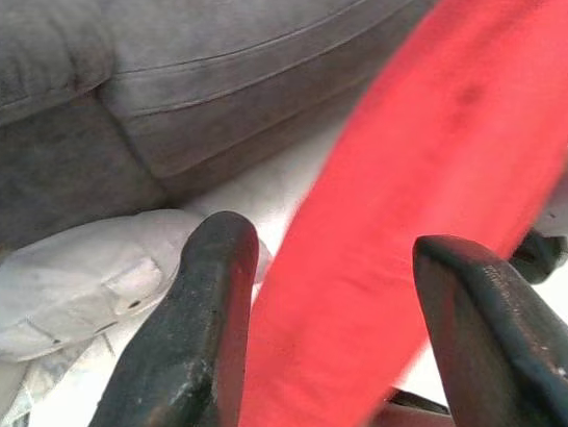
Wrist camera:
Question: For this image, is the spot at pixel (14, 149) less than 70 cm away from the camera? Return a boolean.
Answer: True

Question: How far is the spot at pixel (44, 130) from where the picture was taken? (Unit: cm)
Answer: 36.8 cm.

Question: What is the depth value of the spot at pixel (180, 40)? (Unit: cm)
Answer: 41.9 cm.

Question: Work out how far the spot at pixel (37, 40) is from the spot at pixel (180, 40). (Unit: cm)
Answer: 13.3 cm.

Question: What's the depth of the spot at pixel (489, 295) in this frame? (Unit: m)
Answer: 0.067 m.

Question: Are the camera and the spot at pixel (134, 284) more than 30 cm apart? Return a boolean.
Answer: True

